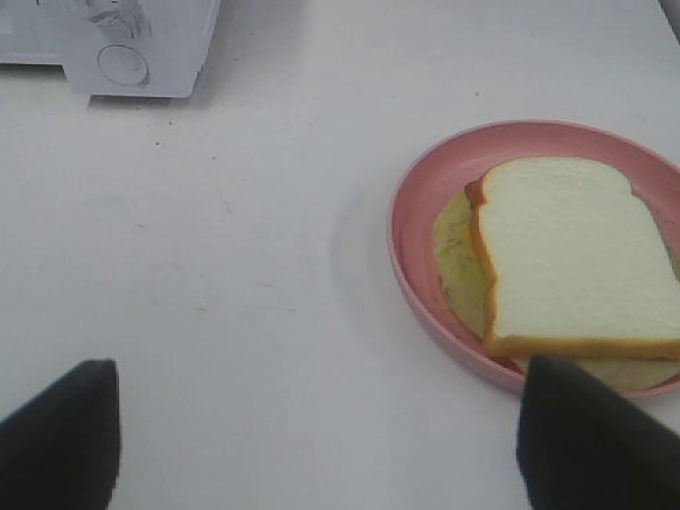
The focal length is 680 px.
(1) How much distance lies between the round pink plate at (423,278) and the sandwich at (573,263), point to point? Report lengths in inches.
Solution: 3.4 inches
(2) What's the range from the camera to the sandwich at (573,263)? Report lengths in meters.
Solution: 0.377 meters
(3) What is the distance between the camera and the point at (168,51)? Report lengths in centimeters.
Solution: 48.0 centimeters
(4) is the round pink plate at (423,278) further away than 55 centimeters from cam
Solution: no
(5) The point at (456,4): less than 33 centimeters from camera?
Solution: no
